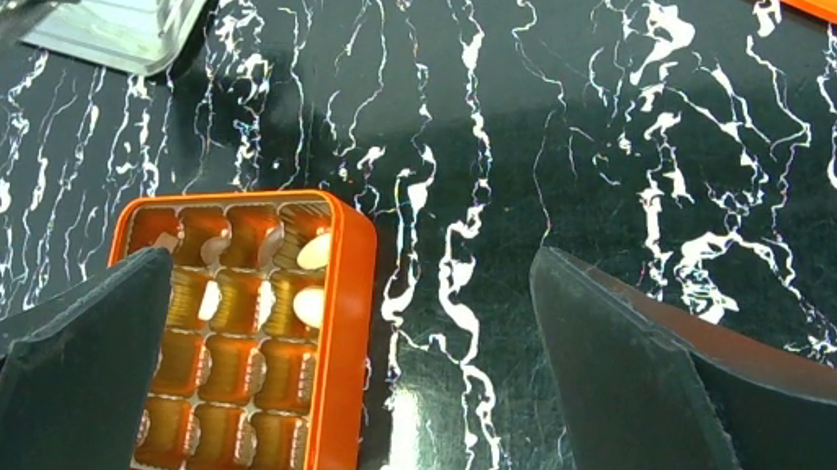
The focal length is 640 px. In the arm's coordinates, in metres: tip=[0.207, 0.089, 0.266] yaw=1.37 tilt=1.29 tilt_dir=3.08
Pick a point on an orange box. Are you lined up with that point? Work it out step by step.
Orange box: pixel (253, 412)
Spot straight below the gripper: (555, 369)
Error right in the image ≈ -0.181 m
Error up in the image ≈ -0.020 m
Image right, in the arm's axes = (cos(yaw), sin(yaw)) = (cos(1.37), sin(1.37)) = (0.199, 0.980)
Image up, in the arm's axes = (-sin(yaw), cos(yaw)) = (-0.980, 0.199)
Move = error right * image right + error up * image up = -0.181 * (0.199, 0.980) + (-0.020) * (-0.980, 0.199) = (-0.016, -0.181) m
New position = tip + move = (0.207, 0.089) + (-0.016, -0.181) = (0.191, -0.092) m
Distance to move = sqrt((-0.016)^2 + (-0.181)^2) = 0.182 m
Lined up (within 0.02 m)? 0.182 >= 0.02, so no
